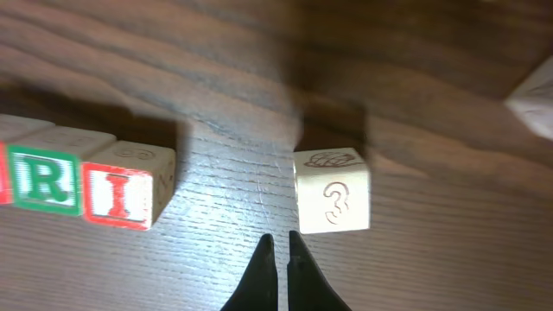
<question>What's the pale wooden cube located at (331, 169)'s width? Reply in plain English.</question>
<answer>The pale wooden cube located at (331, 169) has a width of 3.0cm.</answer>
<question>Distance of the pale wooden cube located at (331, 169) from the lens? Reply in plain English.</question>
<answer>By my estimate, the pale wooden cube located at (331, 169) is 11.9cm from the camera.</answer>
